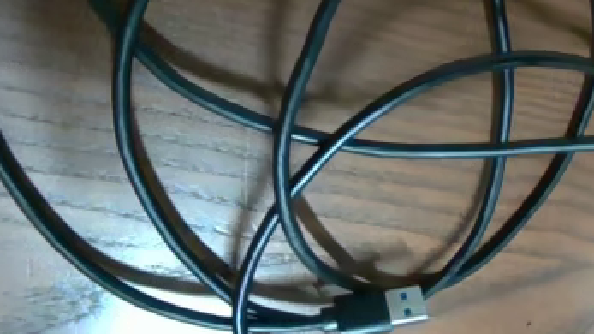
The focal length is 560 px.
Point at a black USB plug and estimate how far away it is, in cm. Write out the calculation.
Pixel: (365, 314)
Edges: (331, 319), (424, 305)
Size in pixels = sqrt((424 - 331)^2 + (319 - 305)^2) = 94 px
Real size ≈ 3.2 cm
Distance from the camera = focal length * real size / size in pixels = 560 * 3.2 / 94 = 19.1 cm
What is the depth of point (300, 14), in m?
0.161
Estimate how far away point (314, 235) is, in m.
0.186
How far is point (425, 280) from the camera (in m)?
0.206
